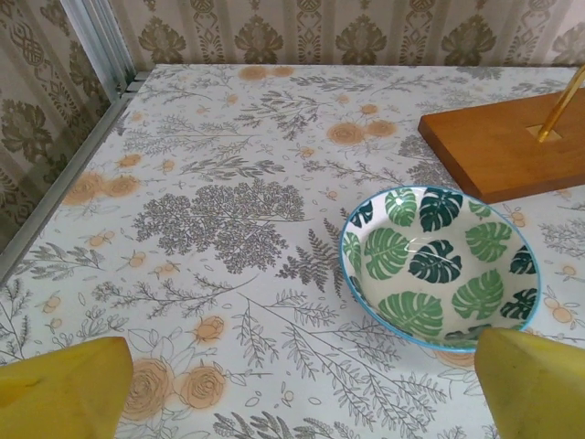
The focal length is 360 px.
How far off are the gripper fingertips from the small green-and-white leaf-patterned bowl at <435, 264> (meters)? A rough figure will do. Just the number. Answer: 0.21
